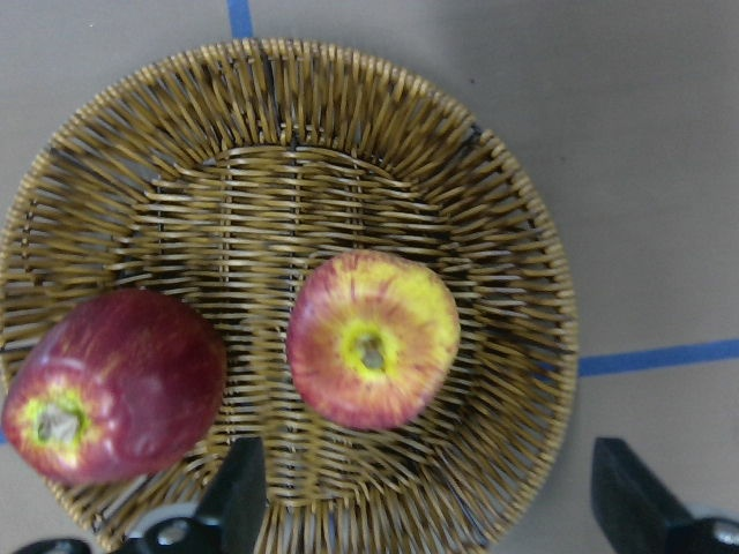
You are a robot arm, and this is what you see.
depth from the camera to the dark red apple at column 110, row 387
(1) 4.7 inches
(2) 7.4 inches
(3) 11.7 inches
(2) 7.4 inches
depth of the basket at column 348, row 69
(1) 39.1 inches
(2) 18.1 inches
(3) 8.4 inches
(3) 8.4 inches
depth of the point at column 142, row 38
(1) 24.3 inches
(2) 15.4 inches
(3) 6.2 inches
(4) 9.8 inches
(4) 9.8 inches
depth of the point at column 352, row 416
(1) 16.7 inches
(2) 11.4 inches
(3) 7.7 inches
(3) 7.7 inches
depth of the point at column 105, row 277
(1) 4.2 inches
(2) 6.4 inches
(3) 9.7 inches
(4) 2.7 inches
(3) 9.7 inches
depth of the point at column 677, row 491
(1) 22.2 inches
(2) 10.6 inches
(2) 10.6 inches
